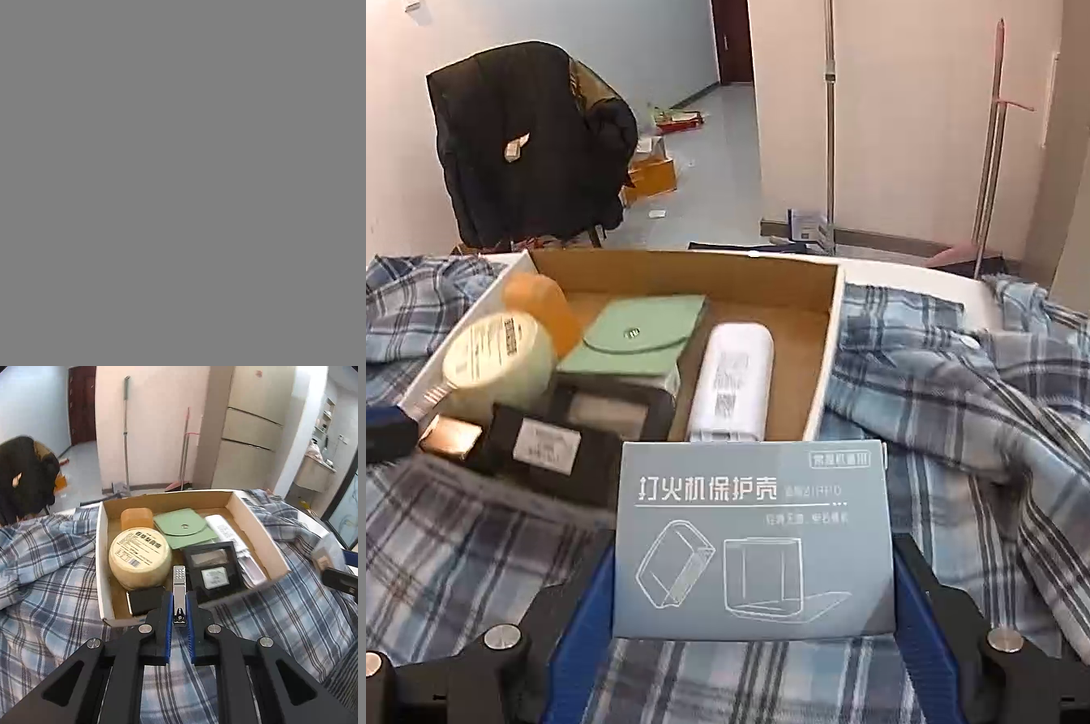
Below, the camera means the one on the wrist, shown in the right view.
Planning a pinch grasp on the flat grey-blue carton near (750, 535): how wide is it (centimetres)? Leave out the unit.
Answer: 6.2
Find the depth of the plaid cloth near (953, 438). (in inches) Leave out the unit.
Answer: 9.4
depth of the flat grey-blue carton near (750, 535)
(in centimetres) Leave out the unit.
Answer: 10.7
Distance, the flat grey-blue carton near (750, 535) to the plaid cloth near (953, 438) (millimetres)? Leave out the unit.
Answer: 167
